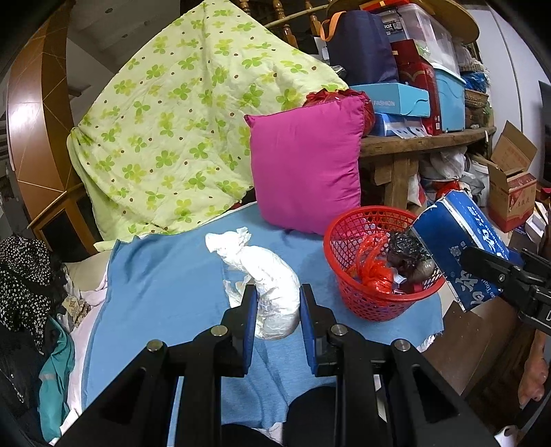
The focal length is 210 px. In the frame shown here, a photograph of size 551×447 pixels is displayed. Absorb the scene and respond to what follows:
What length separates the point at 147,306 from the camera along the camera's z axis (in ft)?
1.69

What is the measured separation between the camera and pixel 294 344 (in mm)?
350

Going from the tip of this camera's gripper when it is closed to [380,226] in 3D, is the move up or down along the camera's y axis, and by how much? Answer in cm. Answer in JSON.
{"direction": "up", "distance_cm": 5.6}

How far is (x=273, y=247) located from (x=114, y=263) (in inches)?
25.30

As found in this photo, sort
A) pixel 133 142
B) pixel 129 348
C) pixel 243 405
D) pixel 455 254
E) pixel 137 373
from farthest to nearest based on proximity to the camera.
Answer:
pixel 133 142 → pixel 129 348 → pixel 243 405 → pixel 455 254 → pixel 137 373

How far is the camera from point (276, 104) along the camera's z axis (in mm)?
693

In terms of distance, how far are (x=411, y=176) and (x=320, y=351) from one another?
2.970ft

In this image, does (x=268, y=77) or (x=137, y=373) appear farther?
(x=268, y=77)

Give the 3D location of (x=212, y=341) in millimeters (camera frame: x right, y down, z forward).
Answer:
(-24, 41, 73)

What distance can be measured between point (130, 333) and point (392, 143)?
921 millimetres

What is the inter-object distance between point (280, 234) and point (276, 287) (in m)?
0.54

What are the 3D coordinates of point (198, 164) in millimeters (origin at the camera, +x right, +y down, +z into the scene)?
(-405, -381, 1030)

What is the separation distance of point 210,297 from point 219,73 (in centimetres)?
92.5

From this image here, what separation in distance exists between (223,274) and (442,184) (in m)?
1.31

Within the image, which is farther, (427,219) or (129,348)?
(129,348)

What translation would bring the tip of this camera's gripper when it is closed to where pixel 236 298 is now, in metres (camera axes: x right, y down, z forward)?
(-0.029, 0.012, 0.020)

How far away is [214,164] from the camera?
41.13 inches

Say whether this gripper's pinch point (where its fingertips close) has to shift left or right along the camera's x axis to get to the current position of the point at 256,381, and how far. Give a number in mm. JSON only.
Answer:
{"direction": "left", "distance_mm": 31}

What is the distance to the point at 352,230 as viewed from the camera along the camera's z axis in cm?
43.5

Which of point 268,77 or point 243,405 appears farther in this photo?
point 268,77

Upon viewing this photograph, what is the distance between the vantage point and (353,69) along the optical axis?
0.56 meters

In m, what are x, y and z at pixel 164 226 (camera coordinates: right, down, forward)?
(-0.543, -0.047, 0.942)

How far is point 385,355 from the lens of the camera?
6.5cm

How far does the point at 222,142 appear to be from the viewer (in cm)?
95.6

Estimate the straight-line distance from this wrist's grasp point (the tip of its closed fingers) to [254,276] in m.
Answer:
0.03

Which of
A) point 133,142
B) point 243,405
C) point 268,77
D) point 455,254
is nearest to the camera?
point 455,254

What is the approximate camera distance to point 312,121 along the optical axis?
0.45 metres
